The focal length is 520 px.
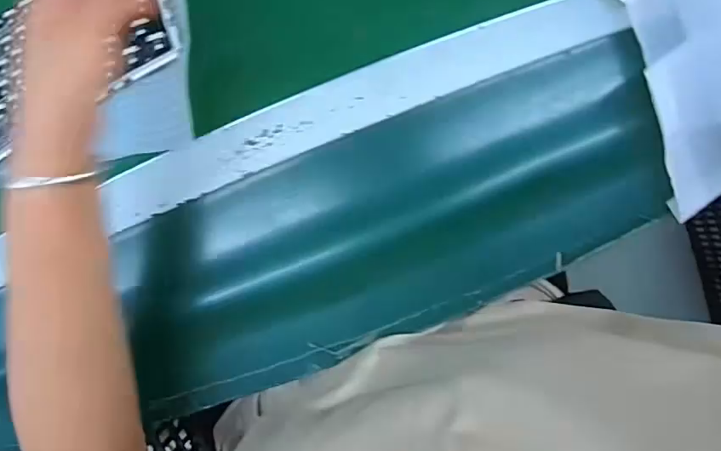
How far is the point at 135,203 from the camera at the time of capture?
1.196 feet

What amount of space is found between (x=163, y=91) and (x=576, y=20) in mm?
321

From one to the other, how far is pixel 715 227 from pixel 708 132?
2.643ft

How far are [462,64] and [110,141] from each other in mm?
270

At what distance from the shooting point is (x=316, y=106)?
37.0 cm

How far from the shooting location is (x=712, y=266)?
1025 millimetres

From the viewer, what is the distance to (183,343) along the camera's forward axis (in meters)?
0.378

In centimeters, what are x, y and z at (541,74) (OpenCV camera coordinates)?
(14.7, -12.0, 39.1)

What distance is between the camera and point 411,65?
0.367 meters

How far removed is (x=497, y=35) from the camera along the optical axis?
1.187ft

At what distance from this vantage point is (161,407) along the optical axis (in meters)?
0.361

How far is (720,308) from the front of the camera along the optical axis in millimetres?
1030

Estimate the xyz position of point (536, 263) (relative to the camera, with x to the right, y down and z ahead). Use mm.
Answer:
(128, 28, 365)

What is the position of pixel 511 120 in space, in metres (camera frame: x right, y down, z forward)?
(0.118, -0.080, 0.388)

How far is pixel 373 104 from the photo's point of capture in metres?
0.366
